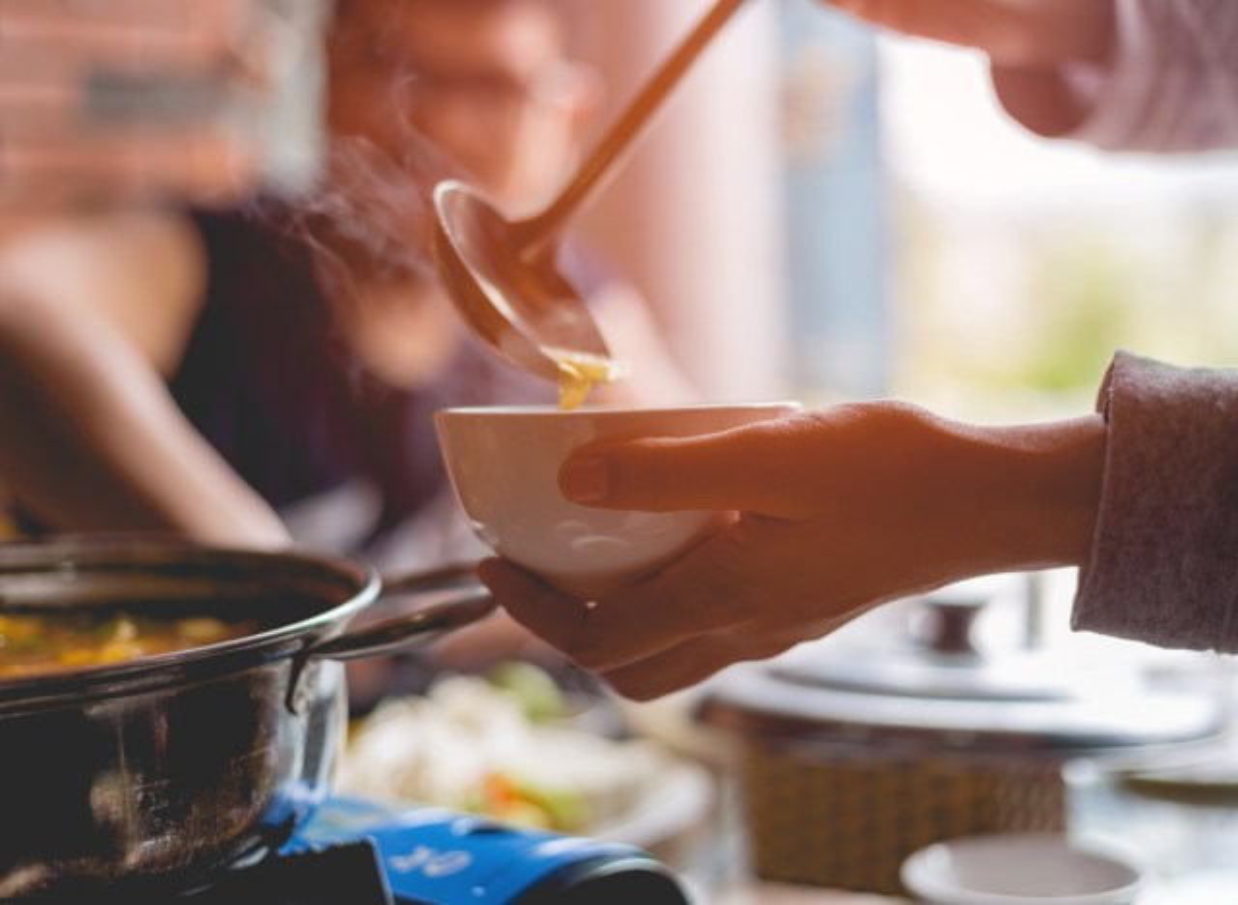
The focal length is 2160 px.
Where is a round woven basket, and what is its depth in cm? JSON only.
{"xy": [881, 807], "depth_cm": 102.5}
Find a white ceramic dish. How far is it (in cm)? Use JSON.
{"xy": [536, 503], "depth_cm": 71.5}
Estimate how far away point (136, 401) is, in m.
1.177
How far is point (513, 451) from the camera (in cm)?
71.2
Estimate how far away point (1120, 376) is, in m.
0.712
